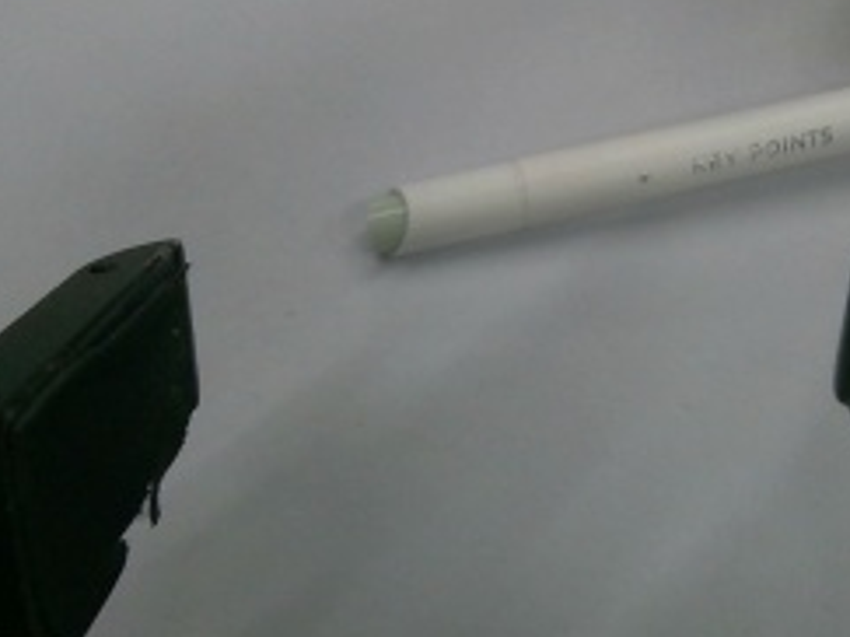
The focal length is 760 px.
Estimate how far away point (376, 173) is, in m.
0.154
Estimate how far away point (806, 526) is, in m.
0.123
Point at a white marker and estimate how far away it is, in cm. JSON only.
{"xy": [547, 187], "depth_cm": 14.3}
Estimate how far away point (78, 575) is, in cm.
6.7
